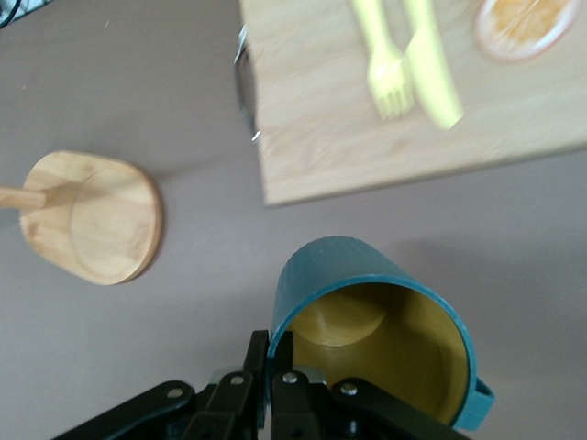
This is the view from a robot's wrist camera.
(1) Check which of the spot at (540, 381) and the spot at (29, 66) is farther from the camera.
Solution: The spot at (29, 66).
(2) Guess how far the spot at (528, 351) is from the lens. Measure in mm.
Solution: Around 257 millimeters.
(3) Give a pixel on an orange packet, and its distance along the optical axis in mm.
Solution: Orange packet not visible.
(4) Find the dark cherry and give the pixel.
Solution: Dark cherry not visible.
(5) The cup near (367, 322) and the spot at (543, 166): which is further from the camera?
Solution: The spot at (543, 166).
